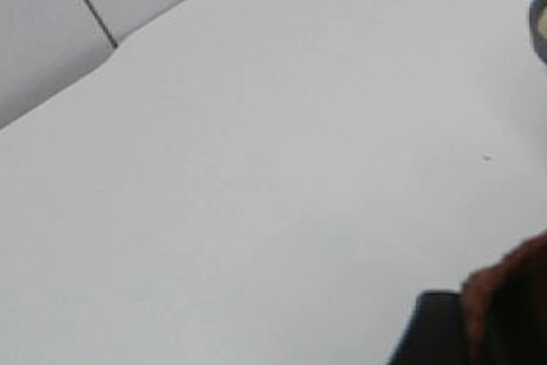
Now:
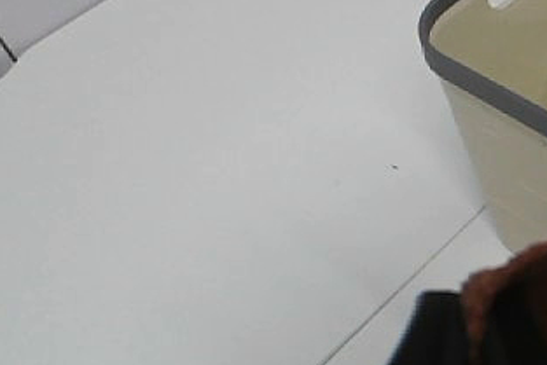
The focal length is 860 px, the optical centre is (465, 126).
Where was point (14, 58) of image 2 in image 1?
[115, 44]
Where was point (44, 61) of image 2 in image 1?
[144, 47]
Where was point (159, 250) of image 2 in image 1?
[260, 231]
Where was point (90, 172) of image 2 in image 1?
[192, 153]
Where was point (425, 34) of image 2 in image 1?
[534, 21]
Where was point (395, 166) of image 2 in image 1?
[490, 156]
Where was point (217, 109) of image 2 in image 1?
[313, 95]
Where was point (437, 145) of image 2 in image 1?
[533, 136]
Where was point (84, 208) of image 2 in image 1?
[187, 189]
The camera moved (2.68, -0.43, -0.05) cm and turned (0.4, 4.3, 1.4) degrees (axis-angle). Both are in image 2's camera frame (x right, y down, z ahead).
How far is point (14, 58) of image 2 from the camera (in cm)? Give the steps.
Same point in image 1: (115, 44)
Lens distortion: too large to triangulate
Estimated depth ~ 101.4 cm
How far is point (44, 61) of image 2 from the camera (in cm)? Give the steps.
Same point in image 1: (144, 47)
Lens distortion: small
Without the rotation = (144, 47) rotated by (-0.4, -4.3, -1.4) degrees = (67, 60)
Parallax in x = 67 - 44 = 23 px
Pixels from centre = 67 - 465 = -398 px
Depth = (focal length * move right - pixels from centre * move ahead) / parallax = (860 * 2.68 - (-398) * (-0.05)) / 23 = (2304.8 - 19.9) / 23 = 2284.9 / 23 = 99.3 cm
